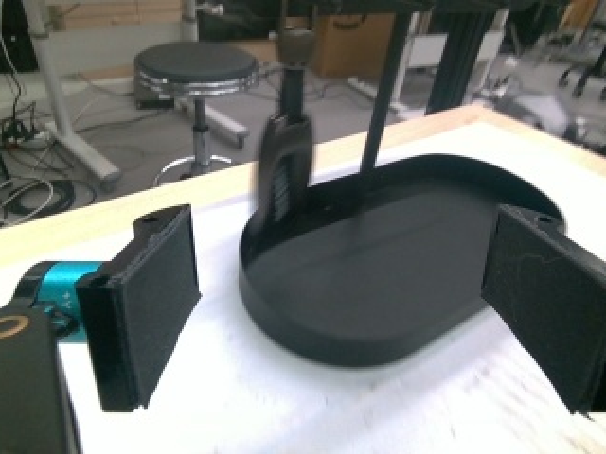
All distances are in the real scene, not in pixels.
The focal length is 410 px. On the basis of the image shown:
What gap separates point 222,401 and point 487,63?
271.7 cm

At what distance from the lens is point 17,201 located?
1337mm

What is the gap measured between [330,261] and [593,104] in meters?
3.11

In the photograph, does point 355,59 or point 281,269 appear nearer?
point 281,269

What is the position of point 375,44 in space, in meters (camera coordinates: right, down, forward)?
(0.450, -1.126, 2.522)

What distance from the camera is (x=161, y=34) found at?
64.34 inches

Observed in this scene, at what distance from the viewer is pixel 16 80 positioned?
6.750 feet

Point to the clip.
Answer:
[285,176]

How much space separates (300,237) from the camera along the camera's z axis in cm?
34.2

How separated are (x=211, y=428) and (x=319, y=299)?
0.364 ft

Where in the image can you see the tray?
(396,273)

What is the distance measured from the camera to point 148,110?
1.97 metres

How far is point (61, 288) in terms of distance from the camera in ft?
0.25

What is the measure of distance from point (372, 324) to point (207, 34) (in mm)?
2492

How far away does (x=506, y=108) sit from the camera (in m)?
1.86

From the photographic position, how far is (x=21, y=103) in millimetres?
1868

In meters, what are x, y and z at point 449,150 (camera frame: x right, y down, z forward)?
(0.179, -0.094, 0.500)

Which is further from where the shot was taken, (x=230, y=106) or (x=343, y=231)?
(x=230, y=106)

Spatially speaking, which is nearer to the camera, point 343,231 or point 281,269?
point 281,269
